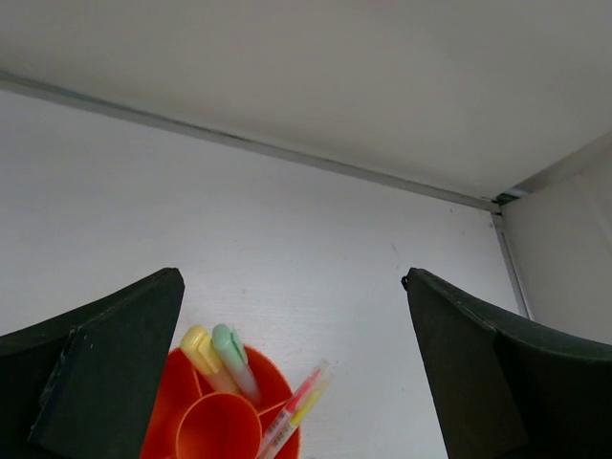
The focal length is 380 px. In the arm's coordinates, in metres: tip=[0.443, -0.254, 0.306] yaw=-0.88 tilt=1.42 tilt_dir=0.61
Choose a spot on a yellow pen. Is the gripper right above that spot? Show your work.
Yellow pen: at (196, 343)
Spot straight below the gripper: (200, 355)
Gap right in the image ≈ -0.004 m
Gap up in the image ≈ 0.007 m
Image right, in the arm's axes = (cos(yaw), sin(yaw)) = (cos(-0.88), sin(-0.88)) = (0.637, -0.771)
Image up, in the arm's axes = (-sin(yaw), cos(yaw)) = (0.771, 0.637)
Move = gap right × image right + gap up × image up = -0.004 × (0.637, -0.771) + 0.007 × (0.771, 0.637) = (0.003, 0.008) m
Goal = tip + move = (0.443, -0.254) + (0.003, 0.008) = (0.446, -0.246) m
Length of the move = √(0.003² + 0.008²) = 0.009 m
Lined up (within 0.02 m)? 0.009 < 0.02, so yes
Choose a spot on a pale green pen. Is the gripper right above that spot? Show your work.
Pale green pen: at (228, 346)
Spot straight below the gripper: (200, 355)
Gap right in the image ≈ 0.019 m
Gap up in the image ≈ 0.007 m
Image right, in the arm's axes = (cos(yaw), sin(yaw)) = (cos(-0.88), sin(-0.88)) = (0.637, -0.771)
Image up, in the arm's axes = (-sin(yaw), cos(yaw)) = (0.771, 0.637)
Move = gap right × image right + gap up × image up = 0.019 × (0.637, -0.771) + 0.007 × (0.771, 0.637) = (0.017, -0.010) m
Goal = tip + move = (0.443, -0.254) + (0.017, -0.010) = (0.460, -0.264) m
Length of the move = √(0.017² + (-0.010)²) = 0.01972 m
Lined up (within 0.02 m)? 0.01972 < 0.02, so yes
